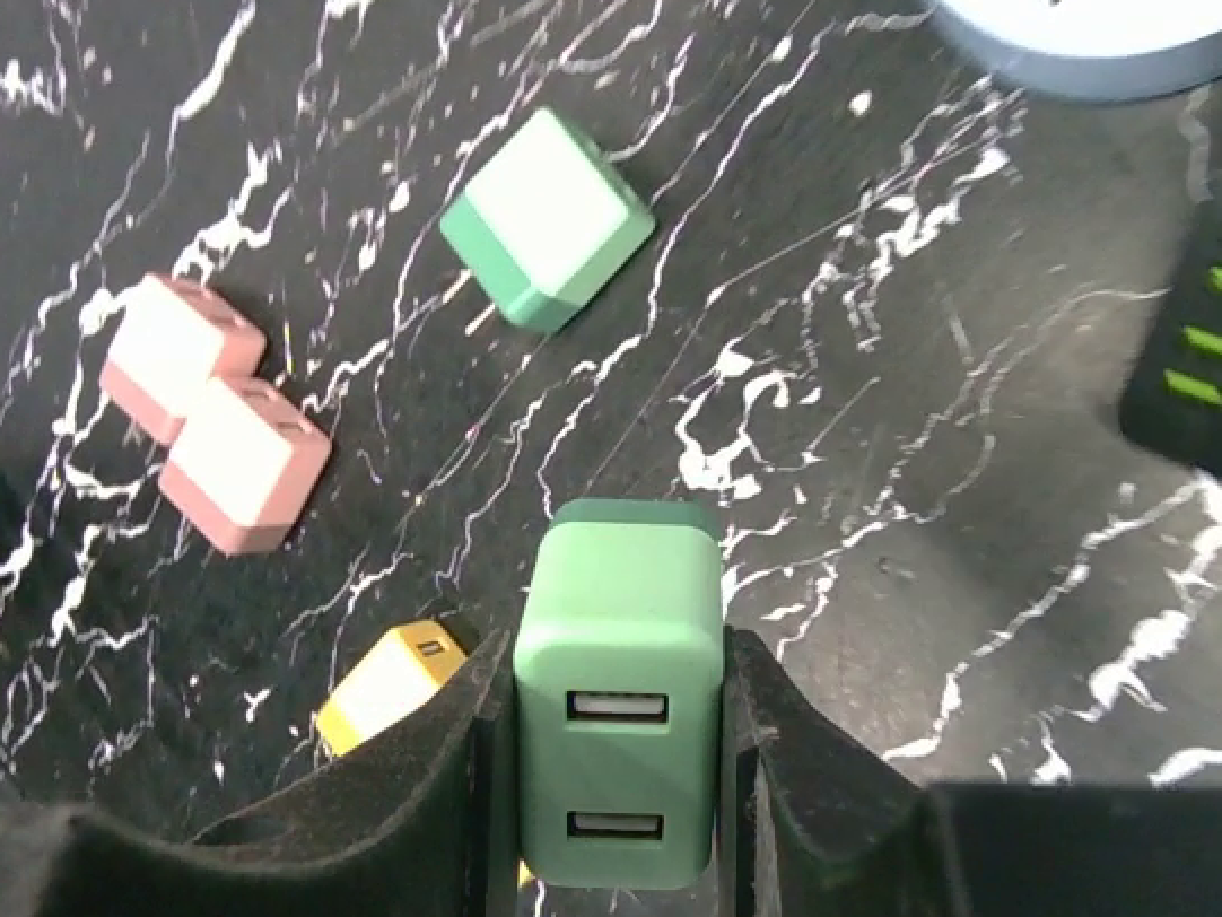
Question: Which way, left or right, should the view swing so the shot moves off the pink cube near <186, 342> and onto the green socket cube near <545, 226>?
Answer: Right.

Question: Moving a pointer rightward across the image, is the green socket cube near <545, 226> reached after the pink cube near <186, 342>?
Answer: Yes.

